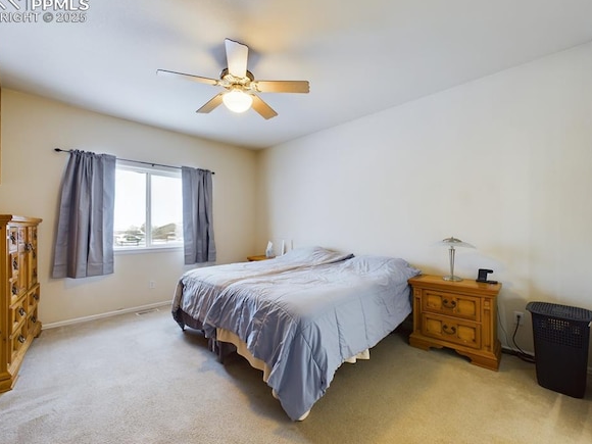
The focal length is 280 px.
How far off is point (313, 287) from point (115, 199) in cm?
302

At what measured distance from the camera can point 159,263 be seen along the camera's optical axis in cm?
399

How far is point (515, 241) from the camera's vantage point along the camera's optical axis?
2.57 m

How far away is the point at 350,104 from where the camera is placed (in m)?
3.34

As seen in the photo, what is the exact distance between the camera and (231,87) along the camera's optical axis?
7.49 ft

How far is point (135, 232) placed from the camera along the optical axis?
3.83 m

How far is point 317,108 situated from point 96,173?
2843 mm

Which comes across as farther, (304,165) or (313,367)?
(304,165)

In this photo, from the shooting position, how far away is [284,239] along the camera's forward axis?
471cm

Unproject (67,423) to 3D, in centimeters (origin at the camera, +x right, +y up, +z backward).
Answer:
(-137, -121, -158)

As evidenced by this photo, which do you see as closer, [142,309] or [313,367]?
[313,367]

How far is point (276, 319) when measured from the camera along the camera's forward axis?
179 centimetres

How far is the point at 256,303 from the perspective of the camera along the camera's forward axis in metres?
1.97

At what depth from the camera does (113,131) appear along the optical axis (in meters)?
3.60

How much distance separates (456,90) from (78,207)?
14.5 ft

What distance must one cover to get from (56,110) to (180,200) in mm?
1764

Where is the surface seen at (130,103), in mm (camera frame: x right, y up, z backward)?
(-1931, 1369, -3199)

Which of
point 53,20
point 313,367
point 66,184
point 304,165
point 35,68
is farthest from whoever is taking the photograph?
point 304,165

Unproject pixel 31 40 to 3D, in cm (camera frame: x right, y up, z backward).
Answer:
(-205, 140, -212)

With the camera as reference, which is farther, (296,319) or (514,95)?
(514,95)

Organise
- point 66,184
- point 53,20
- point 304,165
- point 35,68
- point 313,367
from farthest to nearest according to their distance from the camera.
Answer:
1. point 304,165
2. point 66,184
3. point 35,68
4. point 53,20
5. point 313,367

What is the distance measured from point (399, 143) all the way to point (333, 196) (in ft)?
3.65

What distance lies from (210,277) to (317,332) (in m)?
1.35
